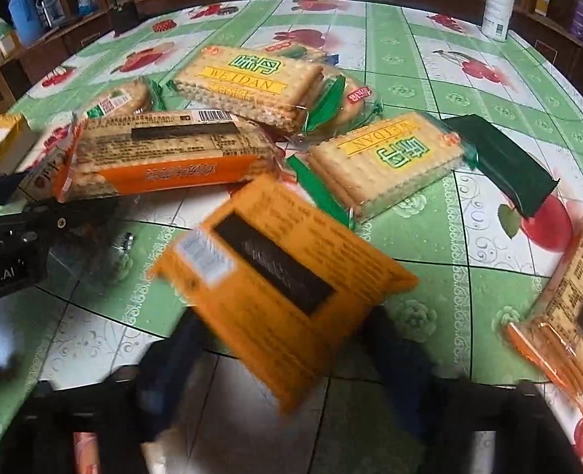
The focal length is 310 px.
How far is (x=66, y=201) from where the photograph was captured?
115 mm

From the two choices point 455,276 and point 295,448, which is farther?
point 455,276

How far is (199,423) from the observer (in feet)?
0.34

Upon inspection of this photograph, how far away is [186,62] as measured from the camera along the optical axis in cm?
28.6

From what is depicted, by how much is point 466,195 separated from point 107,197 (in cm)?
20.1

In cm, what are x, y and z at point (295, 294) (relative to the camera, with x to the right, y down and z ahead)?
(0.2, 2.2, 11.6)

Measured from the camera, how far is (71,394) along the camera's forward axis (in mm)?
61

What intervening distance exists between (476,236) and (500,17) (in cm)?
43.1

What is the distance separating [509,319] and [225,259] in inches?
5.31

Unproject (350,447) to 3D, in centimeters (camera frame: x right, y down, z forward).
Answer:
(2.3, 7.9, 9.5)

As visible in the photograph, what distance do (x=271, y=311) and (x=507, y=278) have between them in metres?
0.12

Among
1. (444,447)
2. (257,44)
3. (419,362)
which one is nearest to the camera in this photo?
(444,447)

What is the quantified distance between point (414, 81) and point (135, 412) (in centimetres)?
29.4

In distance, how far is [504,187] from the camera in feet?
0.50

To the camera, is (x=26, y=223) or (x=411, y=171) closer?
(x=26, y=223)

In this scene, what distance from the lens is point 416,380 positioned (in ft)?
0.25

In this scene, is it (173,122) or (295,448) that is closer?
(295,448)

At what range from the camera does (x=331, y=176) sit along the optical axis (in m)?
0.15

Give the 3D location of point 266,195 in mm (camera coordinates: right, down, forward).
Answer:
(-12, -20, 147)

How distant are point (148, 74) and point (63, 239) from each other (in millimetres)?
250

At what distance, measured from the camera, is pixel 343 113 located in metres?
0.17

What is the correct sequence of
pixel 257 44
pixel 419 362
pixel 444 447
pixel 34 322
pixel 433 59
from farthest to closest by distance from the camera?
pixel 257 44 → pixel 433 59 → pixel 34 322 → pixel 419 362 → pixel 444 447

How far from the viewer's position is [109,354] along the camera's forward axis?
11.9cm
